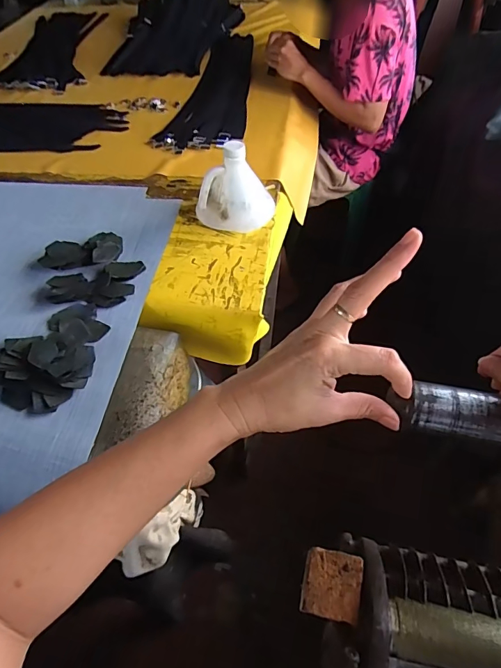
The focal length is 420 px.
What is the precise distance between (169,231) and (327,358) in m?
0.634

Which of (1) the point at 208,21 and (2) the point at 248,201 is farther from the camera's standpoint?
(1) the point at 208,21

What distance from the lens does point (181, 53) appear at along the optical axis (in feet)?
4.867

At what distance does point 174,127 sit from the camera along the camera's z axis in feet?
3.622

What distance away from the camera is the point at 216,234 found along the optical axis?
822 millimetres

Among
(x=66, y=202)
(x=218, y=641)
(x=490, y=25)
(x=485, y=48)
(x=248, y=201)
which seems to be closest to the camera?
(x=248, y=201)

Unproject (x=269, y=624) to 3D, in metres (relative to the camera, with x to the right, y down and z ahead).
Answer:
(0.050, 0.766, 1.106)

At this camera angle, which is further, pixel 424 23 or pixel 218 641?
pixel 424 23

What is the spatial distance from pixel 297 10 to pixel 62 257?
1.804 metres

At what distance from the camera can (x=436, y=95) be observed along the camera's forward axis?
141.8 cm

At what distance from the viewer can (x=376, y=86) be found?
1.134m

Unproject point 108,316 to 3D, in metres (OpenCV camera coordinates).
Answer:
(-0.226, -0.027, 0.670)

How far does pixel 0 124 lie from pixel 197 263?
0.806 metres

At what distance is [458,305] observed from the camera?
3.471 ft

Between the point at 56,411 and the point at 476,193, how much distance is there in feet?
3.695

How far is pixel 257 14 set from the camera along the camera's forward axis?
1.774 metres

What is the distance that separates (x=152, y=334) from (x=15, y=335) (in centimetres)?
20.0

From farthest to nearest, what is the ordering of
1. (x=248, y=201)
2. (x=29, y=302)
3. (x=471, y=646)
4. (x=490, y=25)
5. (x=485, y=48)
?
(x=490, y=25), (x=485, y=48), (x=248, y=201), (x=29, y=302), (x=471, y=646)

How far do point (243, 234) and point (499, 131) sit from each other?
855 mm

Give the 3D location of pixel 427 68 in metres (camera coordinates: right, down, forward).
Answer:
(0.905, -1.357, 2.143)

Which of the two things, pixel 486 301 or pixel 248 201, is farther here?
pixel 486 301

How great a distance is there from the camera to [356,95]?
1.145 meters

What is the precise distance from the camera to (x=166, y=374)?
0.643 meters
